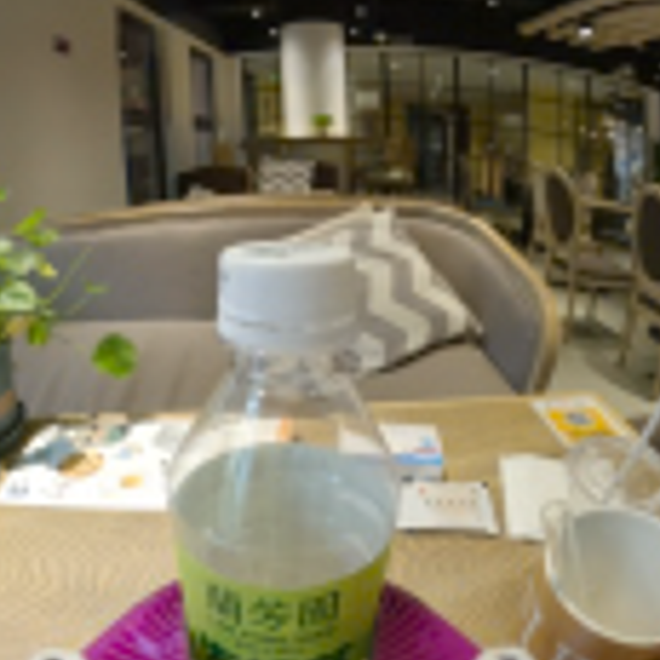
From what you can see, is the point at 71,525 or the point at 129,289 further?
the point at 129,289

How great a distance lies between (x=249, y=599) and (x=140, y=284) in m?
1.43

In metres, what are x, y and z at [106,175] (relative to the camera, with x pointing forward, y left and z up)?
(2.940, 1.425, 1.051)

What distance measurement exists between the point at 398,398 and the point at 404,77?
570.8 centimetres

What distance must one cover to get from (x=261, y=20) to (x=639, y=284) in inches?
191.33

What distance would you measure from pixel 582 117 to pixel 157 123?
5.12 m

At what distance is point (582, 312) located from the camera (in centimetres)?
328.4

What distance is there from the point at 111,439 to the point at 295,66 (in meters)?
5.00

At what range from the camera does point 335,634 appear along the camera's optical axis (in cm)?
9.7

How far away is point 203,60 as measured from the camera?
5134mm

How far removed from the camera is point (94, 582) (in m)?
0.31

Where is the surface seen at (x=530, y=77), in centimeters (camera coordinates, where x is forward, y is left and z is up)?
(541.8, -260.2, 327.2)

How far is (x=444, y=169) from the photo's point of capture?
5.92 m

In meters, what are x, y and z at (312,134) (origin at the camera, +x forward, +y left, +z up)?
(4.806, 0.140, 1.981)

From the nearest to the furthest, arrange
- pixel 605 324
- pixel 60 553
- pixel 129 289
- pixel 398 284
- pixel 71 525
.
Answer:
pixel 60 553
pixel 71 525
pixel 398 284
pixel 129 289
pixel 605 324

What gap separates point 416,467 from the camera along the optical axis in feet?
1.44

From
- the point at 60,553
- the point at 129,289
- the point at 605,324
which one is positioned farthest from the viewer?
the point at 605,324

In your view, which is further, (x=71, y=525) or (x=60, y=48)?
(x=60, y=48)

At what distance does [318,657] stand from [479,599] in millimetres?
261

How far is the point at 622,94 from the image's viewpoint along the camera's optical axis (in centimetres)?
529.6

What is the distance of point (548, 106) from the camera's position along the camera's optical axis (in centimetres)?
551.5

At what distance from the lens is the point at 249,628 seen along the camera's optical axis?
9.2cm

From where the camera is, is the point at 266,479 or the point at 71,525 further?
the point at 71,525
